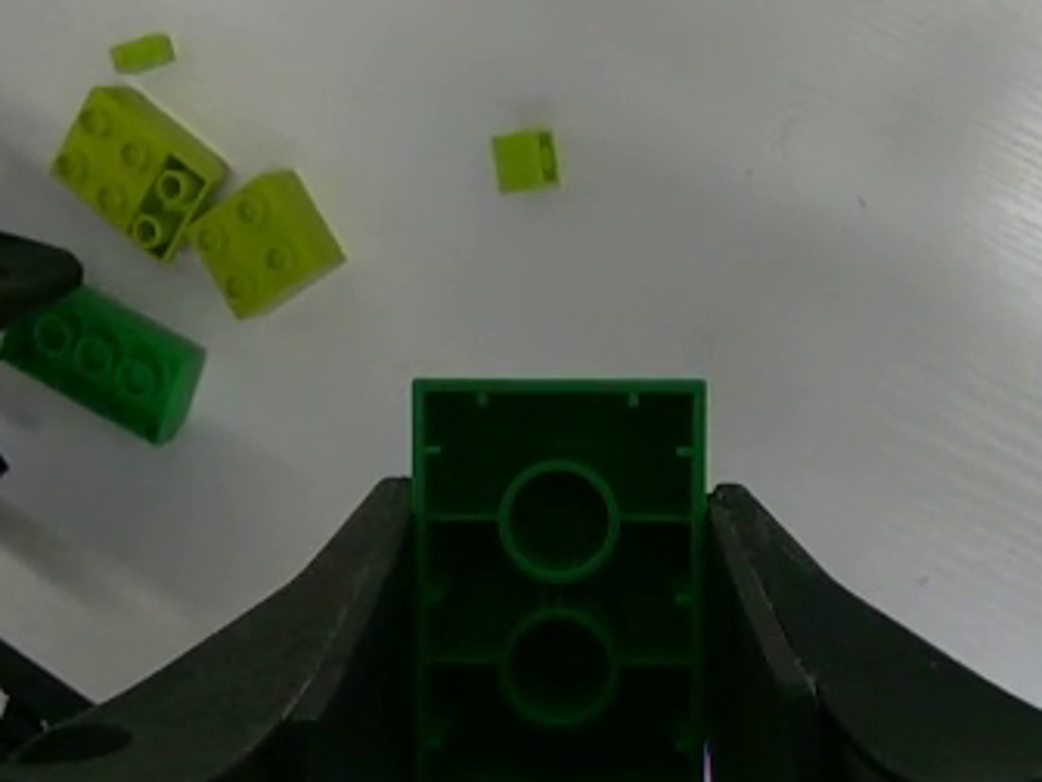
In a frame centered on the big green lego at [553, 488] with image x pointing right, is the x coordinate of the yellow-green lego at [134, 162] negative or positive?
negative
Numbering them 1 and 2 from the right in this photo, which gets number 1, the big green lego at [553, 488] or the yellow-green lego at [134, 162]?
the big green lego
If a sensor reports each object's distance from the lens in meters, which reading would be higher, the yellow-green lego at [134, 162] or the big green lego at [553, 488]?
the yellow-green lego
Switching sharp focus from the big green lego at [553, 488] to the yellow-green lego at [134, 162], should the focus distance move farther or nearer?
farther
In top-left-origin pixel coordinates, is the y of the big green lego at [553, 488] minus the y of the yellow-green lego at [134, 162] positive or negative?
positive
